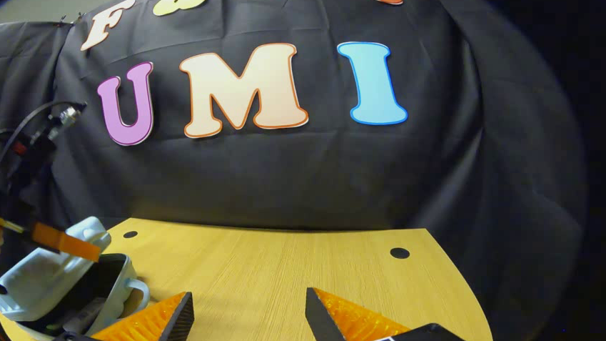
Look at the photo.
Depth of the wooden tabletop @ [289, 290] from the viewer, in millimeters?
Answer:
426 millimeters
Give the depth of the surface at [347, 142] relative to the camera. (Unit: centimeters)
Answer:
66.1 centimeters
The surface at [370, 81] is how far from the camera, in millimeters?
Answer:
640 millimeters
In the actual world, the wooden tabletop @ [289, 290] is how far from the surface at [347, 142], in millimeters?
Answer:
467 millimeters
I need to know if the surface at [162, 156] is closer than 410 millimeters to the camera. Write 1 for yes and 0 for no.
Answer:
0
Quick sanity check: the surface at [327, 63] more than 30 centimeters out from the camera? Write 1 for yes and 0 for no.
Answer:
1
